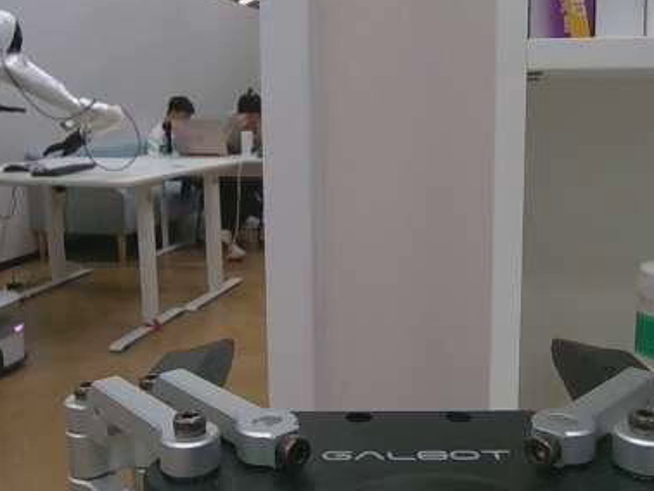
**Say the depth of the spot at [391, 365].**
73.1 cm.

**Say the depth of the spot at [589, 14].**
43.1 cm.

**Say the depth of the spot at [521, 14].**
38.8 cm.

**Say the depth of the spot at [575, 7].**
43.3 cm.

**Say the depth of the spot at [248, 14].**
693.8 cm.

